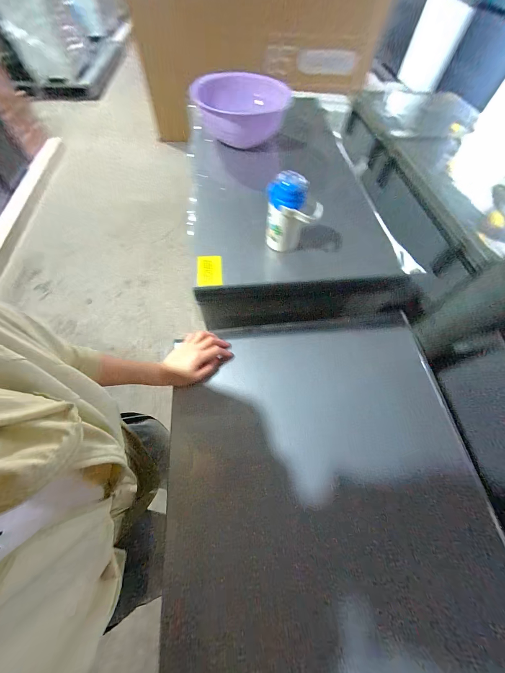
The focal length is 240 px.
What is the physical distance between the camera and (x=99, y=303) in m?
1.632

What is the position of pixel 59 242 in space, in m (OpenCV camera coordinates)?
(-1.439, -0.703, 1.775)

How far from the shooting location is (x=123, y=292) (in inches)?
64.99

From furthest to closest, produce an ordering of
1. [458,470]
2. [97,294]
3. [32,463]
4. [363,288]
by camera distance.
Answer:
[97,294]
[363,288]
[458,470]
[32,463]

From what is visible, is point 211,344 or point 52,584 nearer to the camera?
point 52,584

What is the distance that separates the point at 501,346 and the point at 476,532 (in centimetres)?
46.5

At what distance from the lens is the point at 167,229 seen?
178.5cm

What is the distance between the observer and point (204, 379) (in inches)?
18.41

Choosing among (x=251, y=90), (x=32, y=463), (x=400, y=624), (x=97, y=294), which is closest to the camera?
(x=32, y=463)

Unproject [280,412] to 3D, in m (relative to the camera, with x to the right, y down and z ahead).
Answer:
(0.075, 0.201, 0.630)

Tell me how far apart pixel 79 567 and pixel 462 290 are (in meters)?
0.910

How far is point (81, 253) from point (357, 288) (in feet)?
6.438

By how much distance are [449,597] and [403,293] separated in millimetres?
614

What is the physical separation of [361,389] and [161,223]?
179.3cm

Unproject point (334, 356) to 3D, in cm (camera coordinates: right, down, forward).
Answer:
(20.4, 4.9, 59.2)

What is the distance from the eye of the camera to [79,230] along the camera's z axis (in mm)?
1801

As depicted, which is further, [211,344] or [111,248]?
[111,248]

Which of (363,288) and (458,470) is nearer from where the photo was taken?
(458,470)

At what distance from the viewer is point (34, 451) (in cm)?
16.3

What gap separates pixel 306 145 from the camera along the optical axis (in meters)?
0.938

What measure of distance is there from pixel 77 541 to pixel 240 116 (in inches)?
42.67

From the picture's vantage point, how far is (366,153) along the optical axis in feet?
3.915

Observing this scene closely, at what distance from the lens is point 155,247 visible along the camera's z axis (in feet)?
5.851
